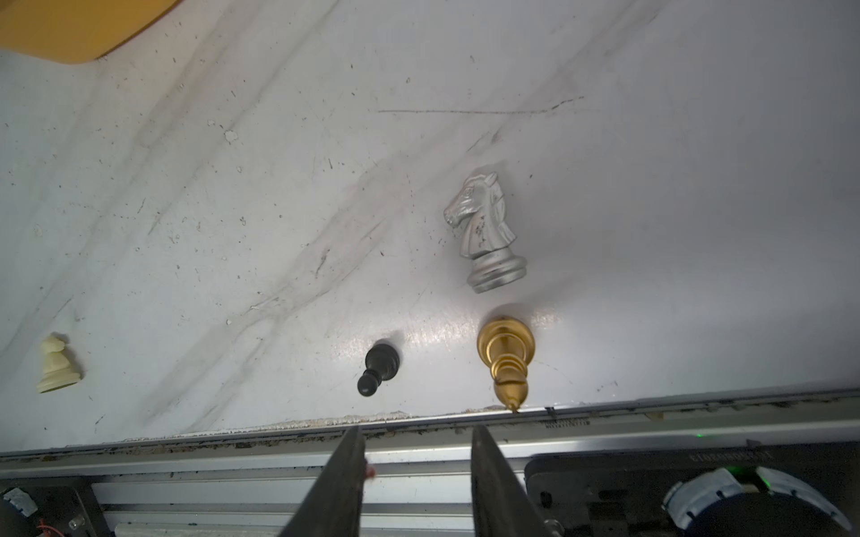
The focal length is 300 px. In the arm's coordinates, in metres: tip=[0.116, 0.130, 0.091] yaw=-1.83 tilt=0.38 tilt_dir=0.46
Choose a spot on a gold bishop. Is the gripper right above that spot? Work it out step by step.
Gold bishop: at (506, 360)
Spot straight below the gripper: (455, 336)
Gap right in the image ≈ 0.028 m
Gap up in the image ≈ 0.005 m (measured parallel to the ground, though from here the point appears below the landing spot)
Image right, in the arm's axes = (cos(yaw), sin(yaw)) = (cos(-1.83), sin(-1.83)) = (-0.256, -0.967)
Image up, in the arm's axes = (-sin(yaw), cos(yaw)) = (0.967, -0.256)
Move = gap right × image right + gap up × image up = 0.028 × (-0.256, -0.967) + 0.005 × (0.967, -0.256) = (-0.002, -0.028) m
Target = tip + move = (0.116, 0.130) + (-0.002, -0.028) = (0.114, 0.102) m
Distance to move = √((-0.002)² + (-0.028)²) = 0.028 m
Lined up (within 0.02 m)? 0.028 ≥ 0.02, so no
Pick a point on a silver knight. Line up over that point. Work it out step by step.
Silver knight: at (486, 233)
Spot straight below the gripper: (455, 336)
Gap right in the image ≈ 0.015 m
Gap up in the image ≈ 0.056 m
Image right, in the arm's axes = (cos(yaw), sin(yaw)) = (cos(-1.83), sin(-1.83)) = (-0.256, -0.967)
Image up, in the arm's axes = (-sin(yaw), cos(yaw)) = (0.967, -0.256)
Move = gap right × image right + gap up × image up = 0.015 × (-0.256, -0.967) + 0.056 × (0.967, -0.256) = (0.050, -0.029) m
Target = tip + move = (0.116, 0.130) + (0.050, -0.029) = (0.166, 0.101) m
Distance to move = √(0.050² + (-0.029)²) = 0.058 m
Lined up already (within 0.02 m)? 0.058 ≥ 0.02, so no
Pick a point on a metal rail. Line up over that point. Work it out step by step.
Metal rail: at (185, 460)
Spot straight below the gripper: (455, 336)
Gap right in the image ≈ -0.222 m
Gap up in the image ≈ -0.129 m
Image right, in the arm's axes = (cos(yaw), sin(yaw)) = (cos(-1.83), sin(-1.83)) = (-0.256, -0.967)
Image up, in the arm's axes = (-sin(yaw), cos(yaw)) = (0.967, -0.256)
Move = gap right × image right + gap up × image up = -0.222 × (-0.256, -0.967) + (-0.129) × (0.967, -0.256) = (-0.068, 0.248) m
Target = tip + move = (0.116, 0.130) + (-0.068, 0.248) = (0.048, 0.378) m
Distance to move = √((-0.068)² + 0.248²) = 0.257 m
Lined up already (within 0.02 m)? 0.257 ≥ 0.02, so no
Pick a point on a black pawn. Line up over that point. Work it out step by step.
Black pawn: at (379, 367)
Spot straight below the gripper: (455, 336)
Gap right in the image ≈ -0.042 m
Gap up in the image ≈ -0.017 m
Image right, in the arm's axes = (cos(yaw), sin(yaw)) = (cos(-1.83), sin(-1.83)) = (-0.256, -0.967)
Image up, in the arm's axes = (-sin(yaw), cos(yaw)) = (0.967, -0.256)
Move = gap right × image right + gap up × image up = -0.042 × (-0.256, -0.967) + (-0.017) × (0.967, -0.256) = (-0.006, 0.045) m
Target = tip + move = (0.116, 0.130) + (-0.006, 0.045) = (0.110, 0.175) m
Distance to move = √((-0.006)² + 0.045²) = 0.045 m
Lined up already (within 0.02 m)? 0.045 ≥ 0.02, so no
